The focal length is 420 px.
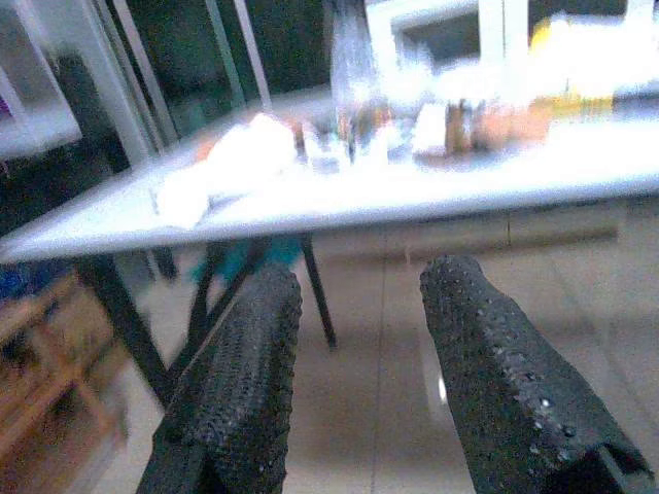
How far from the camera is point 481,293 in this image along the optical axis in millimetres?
75

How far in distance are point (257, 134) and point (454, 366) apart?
432mm

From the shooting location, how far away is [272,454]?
0.07 meters

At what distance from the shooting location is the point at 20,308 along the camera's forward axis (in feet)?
2.90

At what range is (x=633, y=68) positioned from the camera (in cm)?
35.9

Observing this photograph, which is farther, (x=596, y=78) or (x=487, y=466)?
(x=596, y=78)

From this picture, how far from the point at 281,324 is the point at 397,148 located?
324mm

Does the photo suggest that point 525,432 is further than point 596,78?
No

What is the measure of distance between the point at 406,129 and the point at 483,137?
8.3 centimetres

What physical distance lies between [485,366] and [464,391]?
0.036 ft

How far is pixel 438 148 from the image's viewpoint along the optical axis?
344 mm

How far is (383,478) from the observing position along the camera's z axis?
2.854 feet

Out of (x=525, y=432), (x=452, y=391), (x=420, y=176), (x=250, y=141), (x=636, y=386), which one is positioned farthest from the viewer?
(x=636, y=386)

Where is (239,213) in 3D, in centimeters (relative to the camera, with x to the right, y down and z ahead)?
(-8.0, -2.5, 35.8)

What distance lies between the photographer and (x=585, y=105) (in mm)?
375

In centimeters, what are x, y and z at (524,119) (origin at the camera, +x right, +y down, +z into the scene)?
(16.5, -10.6, 35.6)

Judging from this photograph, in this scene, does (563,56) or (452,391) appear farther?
(563,56)

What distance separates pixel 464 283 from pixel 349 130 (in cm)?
35.8

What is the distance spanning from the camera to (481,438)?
0.07 metres

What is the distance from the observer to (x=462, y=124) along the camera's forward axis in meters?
0.34

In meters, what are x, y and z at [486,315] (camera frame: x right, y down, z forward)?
(0.026, 0.012, 0.069)

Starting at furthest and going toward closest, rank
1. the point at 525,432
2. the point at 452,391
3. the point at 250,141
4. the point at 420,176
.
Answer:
the point at 250,141 > the point at 420,176 > the point at 452,391 > the point at 525,432
